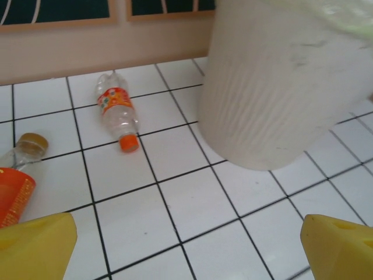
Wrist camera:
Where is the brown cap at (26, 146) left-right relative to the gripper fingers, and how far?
left 243 millimeters
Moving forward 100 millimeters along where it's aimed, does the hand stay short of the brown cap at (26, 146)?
yes
